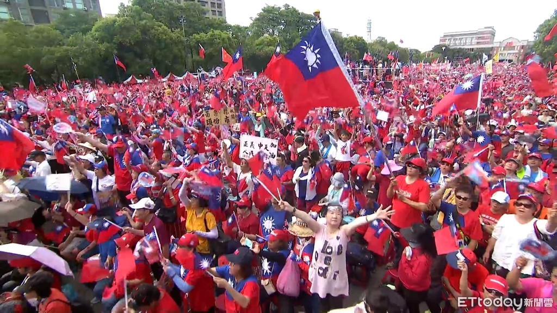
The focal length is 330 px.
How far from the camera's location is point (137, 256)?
323 cm

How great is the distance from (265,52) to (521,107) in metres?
34.8

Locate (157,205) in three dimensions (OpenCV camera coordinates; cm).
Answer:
(-163, 66, 446)

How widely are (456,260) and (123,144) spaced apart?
5.41 metres

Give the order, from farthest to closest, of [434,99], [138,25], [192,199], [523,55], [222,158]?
[523,55]
[138,25]
[434,99]
[222,158]
[192,199]

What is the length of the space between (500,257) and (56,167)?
775 centimetres

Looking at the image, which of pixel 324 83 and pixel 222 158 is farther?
pixel 222 158

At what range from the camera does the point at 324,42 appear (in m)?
3.48

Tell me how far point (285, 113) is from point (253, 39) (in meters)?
40.0

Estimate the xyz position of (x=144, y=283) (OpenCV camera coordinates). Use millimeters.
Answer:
(-1130, 1075, 2812)

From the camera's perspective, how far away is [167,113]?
41.1 feet

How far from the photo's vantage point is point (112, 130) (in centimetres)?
882

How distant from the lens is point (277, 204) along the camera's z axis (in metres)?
3.93

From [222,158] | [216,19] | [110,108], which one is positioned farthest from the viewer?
[216,19]

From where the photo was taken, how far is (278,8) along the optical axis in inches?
2281

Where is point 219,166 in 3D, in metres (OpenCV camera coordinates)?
(-1.05, 0.17, 5.91)

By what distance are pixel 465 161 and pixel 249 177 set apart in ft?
11.5

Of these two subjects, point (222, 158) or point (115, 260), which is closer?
point (115, 260)

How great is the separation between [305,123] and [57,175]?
6954 mm

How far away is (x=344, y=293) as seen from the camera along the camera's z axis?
3.17m

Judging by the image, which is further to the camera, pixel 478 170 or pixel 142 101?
pixel 142 101

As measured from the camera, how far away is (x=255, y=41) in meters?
46.3

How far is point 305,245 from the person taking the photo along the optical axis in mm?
3334
